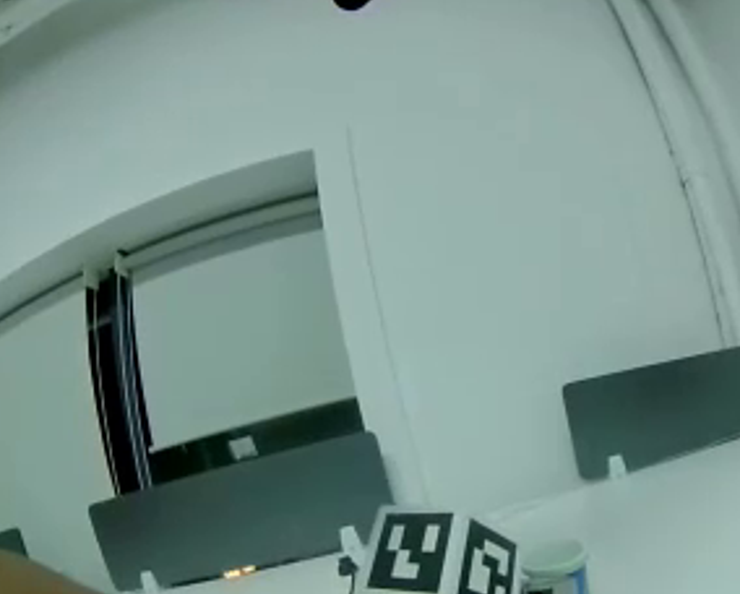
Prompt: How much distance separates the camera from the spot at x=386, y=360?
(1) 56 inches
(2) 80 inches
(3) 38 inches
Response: 3

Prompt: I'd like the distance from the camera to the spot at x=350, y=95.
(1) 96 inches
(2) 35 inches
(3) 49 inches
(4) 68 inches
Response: 3

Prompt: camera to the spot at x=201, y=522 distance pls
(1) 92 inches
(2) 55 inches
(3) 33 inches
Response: 3

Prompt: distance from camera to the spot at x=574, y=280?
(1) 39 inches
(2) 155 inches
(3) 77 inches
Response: 1

